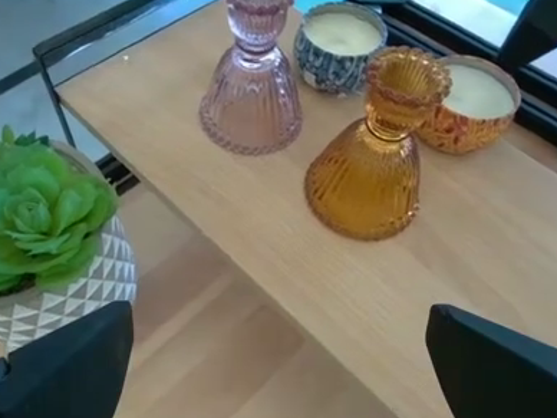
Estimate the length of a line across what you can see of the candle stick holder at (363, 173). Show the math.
Real span ≈ 10.2 cm
Edges: (337, 232), (437, 64)
Span in the image = √((437 − 337)² + (232 − 64)²) = 196 px
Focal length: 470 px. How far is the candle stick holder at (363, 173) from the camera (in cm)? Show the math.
Depth = focal length × real span ÷ span in the image = 470 × 10.2 ÷ 196 = 24.5 cm
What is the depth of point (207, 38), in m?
0.359
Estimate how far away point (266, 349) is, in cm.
39.1
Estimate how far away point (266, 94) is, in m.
0.284
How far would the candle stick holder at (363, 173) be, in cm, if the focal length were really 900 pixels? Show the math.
Depth = focal length × real span ÷ span in the image = 900 × 10.2 ÷ 196 = 46.8 cm
